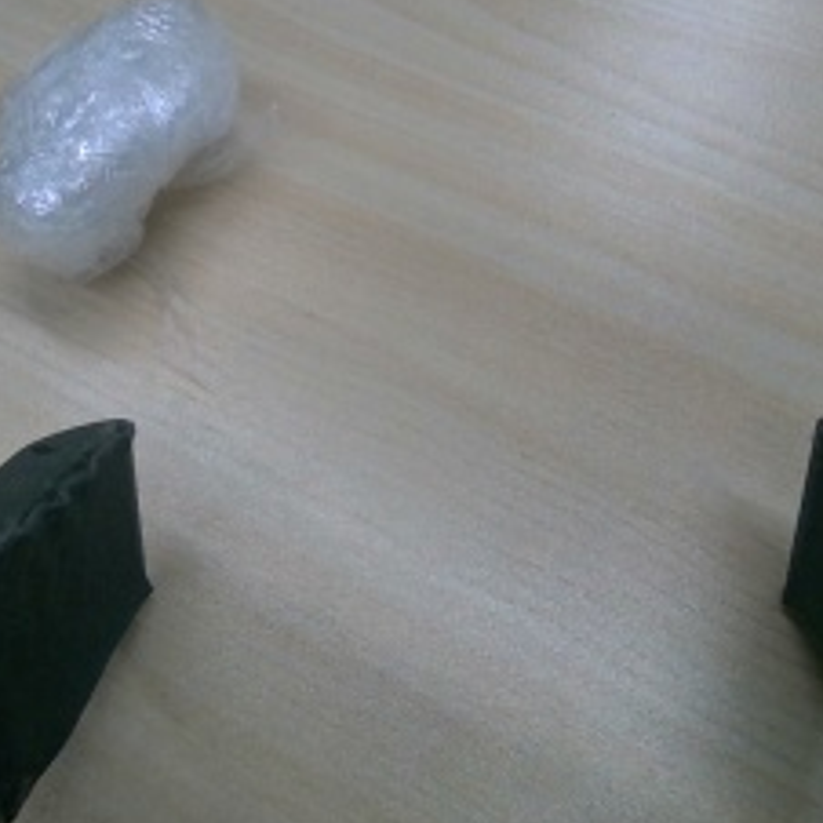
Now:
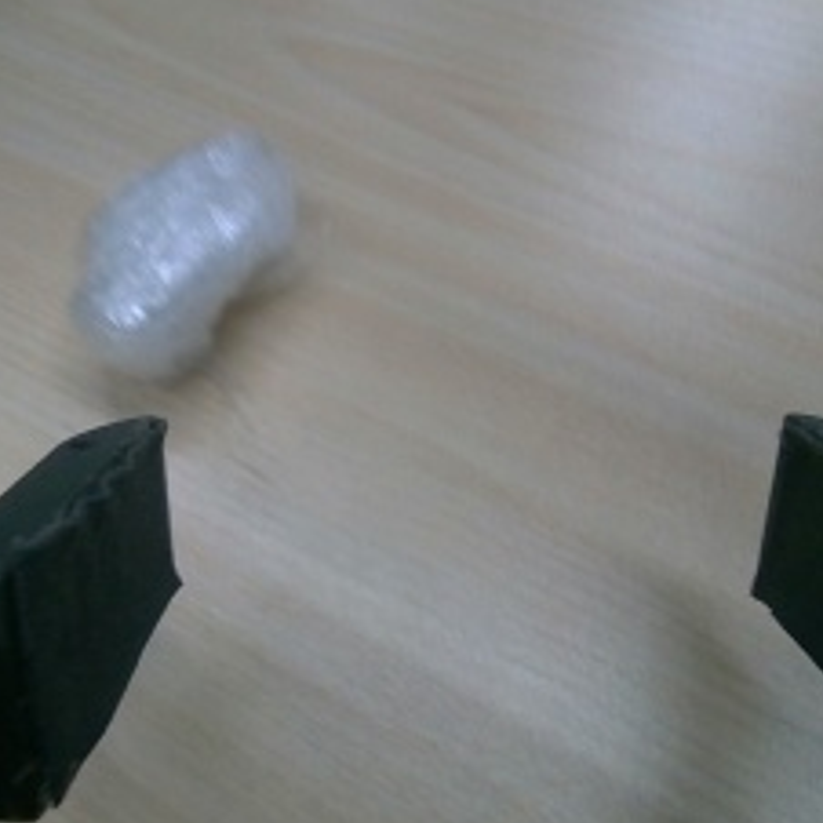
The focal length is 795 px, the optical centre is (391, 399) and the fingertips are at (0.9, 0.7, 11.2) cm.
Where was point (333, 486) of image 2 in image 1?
[277, 394]
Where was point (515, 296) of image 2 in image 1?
[484, 188]
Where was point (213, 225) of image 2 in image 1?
[141, 101]
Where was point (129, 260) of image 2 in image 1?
[42, 138]
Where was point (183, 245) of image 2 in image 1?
[106, 123]
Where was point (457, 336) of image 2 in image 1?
[418, 231]
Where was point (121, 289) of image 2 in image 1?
[34, 171]
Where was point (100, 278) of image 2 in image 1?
[10, 159]
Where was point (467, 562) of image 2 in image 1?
[425, 477]
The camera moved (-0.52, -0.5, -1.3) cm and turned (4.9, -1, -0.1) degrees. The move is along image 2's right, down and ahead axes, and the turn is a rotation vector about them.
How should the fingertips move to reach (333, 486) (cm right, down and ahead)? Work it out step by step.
In image 1: (277, 394)
Lens distortion: small
Without the rotation = (277, 394) rotated by (-4.9, 1, 0.1) degrees = (291, 462)
Disparity in x = 291 − 333 = -42 px
Pixels from centre = 291 − 391 = -100 px
Depth = (focal length × move right − pixels from centre × move ahead) ÷ disparity = (795 × (-0.52) − (-100) × (-1.3)) ÷ (-42) = (-413.4 − 130) ÷ (-42) = -543.4 ÷ (-42) = 12.9 cm
Right of the camera = (x − centre x) × depth ÷ focal length = (333 − 391) × 12.9 ÷ 795 = -0.9 cm
Down from the camera = (y − centre y) × depth ÷ focal length = (486 − 399) × 12.9 ÷ 795 = 1.4 cm
From the fingertips = (right, down, depth) − fingertips = (-0.9, 1.4, 12.9) − (0.9, 0.7, 11.2) = (-1.8, 0.7, 1.7) cm
Would the fingertips close on that exact spot? maybe
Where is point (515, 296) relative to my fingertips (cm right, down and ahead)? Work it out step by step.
In image 1: (484, 188)
Lens distortion: small
Without the rotation = (484, 188) rotated by (-4.9, 1, 0.1) degrees = (497, 259)
Disparity in y = 259 − 296 = -37 px
Pixels from centre = 259 − 399 = -140 px
Depth = (focal length × move down − pixels from centre × move ahead) ÷ disparity = (795 × (-0.5) − (-140) × (-1.3)) ÷ (-37) = (-397.5 − 182) ÷ (-37) = -579.5 ÷ (-37) = 15.7 cm
Right of the camera = (x − centre x) × depth ÷ focal length = (515 − 391) × 15.7 ÷ 795 = 2.4 cm
Down from the camera = (y − centre y) × depth ÷ focal length = (296 − 399) × 15.7 ÷ 795 = -2.0 cm
From the fingertips = (right, down, depth) − fingertips = (2.4, -2.0, 15.7) − (0.9, 0.7, 11.2) = (1.5, -2.7, 4.5) cm
Would the fingertips close on that exact spot? no
